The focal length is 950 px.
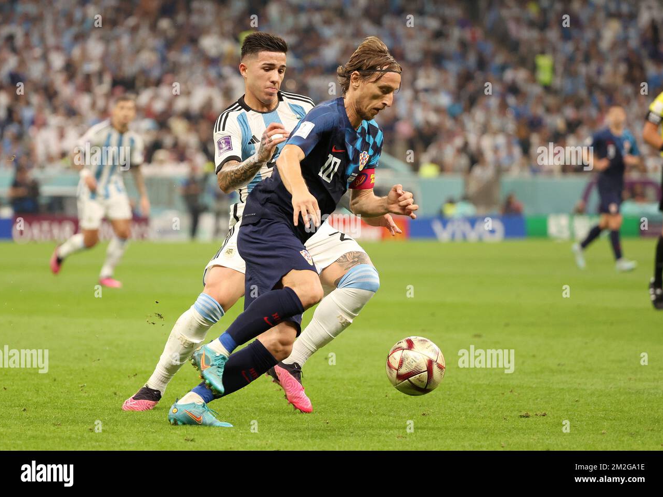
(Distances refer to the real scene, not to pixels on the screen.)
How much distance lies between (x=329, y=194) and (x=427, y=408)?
5.02ft

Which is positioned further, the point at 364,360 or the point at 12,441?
the point at 364,360

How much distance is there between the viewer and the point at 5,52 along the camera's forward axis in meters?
27.5

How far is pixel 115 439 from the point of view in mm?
4826

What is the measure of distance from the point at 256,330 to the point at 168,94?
75.1 ft

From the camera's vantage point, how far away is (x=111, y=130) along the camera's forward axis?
13.3 m

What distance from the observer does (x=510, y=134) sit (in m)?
29.0

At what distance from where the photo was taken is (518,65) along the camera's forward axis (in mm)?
31617

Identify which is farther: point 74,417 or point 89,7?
point 89,7

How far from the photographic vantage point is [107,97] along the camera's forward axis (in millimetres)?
26399

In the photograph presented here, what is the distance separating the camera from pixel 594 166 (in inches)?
646

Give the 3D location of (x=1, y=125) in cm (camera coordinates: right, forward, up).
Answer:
(-891, 2567, 332)

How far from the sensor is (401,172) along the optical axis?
86.6 ft

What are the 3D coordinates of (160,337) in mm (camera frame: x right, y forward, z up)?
(-1664, 9284, -865)

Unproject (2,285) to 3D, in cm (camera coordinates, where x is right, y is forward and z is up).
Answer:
(-468, 1356, -52)

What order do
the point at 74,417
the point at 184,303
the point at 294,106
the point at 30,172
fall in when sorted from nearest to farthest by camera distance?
the point at 74,417 < the point at 294,106 < the point at 184,303 < the point at 30,172

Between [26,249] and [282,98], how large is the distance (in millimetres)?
15358

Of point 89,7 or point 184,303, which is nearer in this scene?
point 184,303

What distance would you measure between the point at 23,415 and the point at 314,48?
25372mm

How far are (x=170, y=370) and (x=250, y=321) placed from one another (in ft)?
3.36

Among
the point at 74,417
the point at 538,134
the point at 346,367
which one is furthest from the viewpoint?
the point at 538,134

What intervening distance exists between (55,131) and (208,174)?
172 inches

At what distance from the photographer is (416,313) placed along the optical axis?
11069mm
